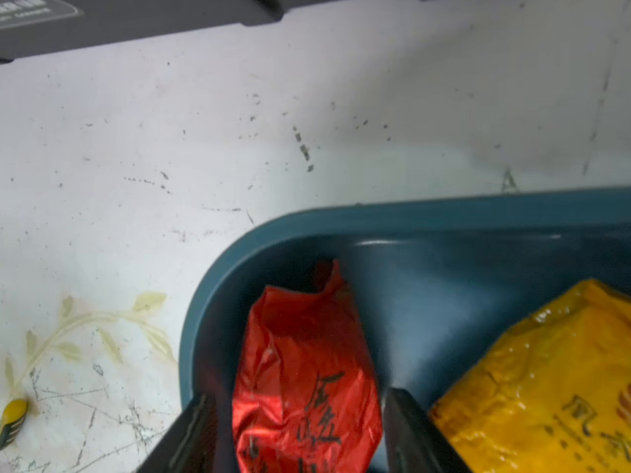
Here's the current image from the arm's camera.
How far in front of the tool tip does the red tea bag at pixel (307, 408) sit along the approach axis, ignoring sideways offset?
Close to 0.008 meters.
